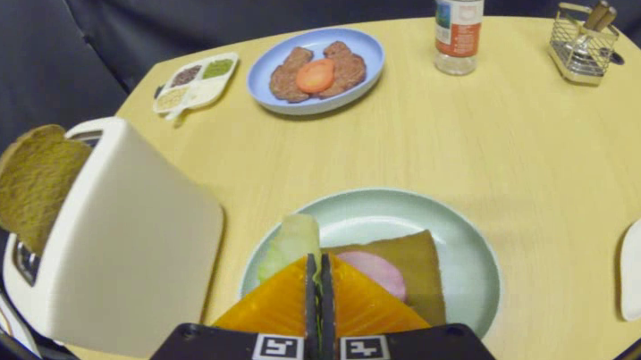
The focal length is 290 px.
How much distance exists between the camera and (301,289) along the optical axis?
11.4 centimetres

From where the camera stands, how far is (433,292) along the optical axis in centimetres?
19.5

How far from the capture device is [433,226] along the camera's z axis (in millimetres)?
233

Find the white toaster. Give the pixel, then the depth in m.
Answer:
(125, 246), 0.162 m

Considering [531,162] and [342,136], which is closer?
[531,162]

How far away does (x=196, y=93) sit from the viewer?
434 millimetres

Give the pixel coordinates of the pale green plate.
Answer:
[474, 246]

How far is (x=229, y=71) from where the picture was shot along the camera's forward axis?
1.471 ft

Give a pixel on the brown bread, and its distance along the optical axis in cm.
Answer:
(421, 259), 21.4 cm

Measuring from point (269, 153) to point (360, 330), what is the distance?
292 mm

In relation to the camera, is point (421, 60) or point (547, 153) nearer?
point (547, 153)

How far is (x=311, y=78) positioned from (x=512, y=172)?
0.944ft

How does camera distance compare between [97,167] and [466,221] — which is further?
[466,221]

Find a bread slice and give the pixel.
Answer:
[33,183]

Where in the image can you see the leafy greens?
[292, 242]

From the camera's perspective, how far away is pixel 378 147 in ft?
1.036

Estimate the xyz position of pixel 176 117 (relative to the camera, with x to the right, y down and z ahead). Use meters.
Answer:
(-0.248, -0.114, 0.440)

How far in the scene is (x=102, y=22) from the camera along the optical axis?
20.24 inches

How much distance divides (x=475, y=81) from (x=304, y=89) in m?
0.241

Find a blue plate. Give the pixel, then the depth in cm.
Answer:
[362,47], 39.9 cm

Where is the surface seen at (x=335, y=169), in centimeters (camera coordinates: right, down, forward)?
(1.6, -1.3, 31.4)

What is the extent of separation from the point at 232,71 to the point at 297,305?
49.3 centimetres

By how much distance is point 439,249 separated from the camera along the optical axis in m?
0.222
